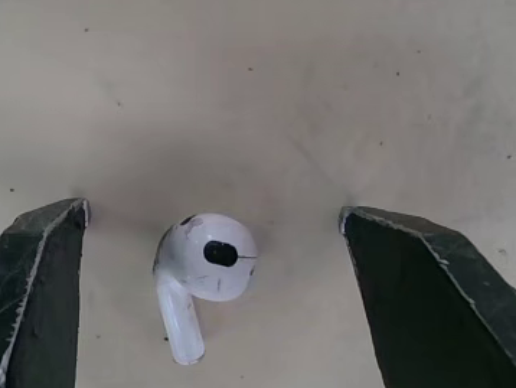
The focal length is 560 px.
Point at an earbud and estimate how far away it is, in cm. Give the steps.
Pixel: (205, 254)
Edge pixels: (164, 324), (232, 219)
Size in pixels = √((232 - 164)² + (324 - 219)²) = 125 px
Physical size ≈ 2.4 cm
Distance from the camera = focal length × physical size / size in pixels = 560 × 2.4 / 125 = 10.8 cm
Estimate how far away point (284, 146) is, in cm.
10.1
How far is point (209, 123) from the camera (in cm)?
10.0
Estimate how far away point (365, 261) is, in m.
0.101
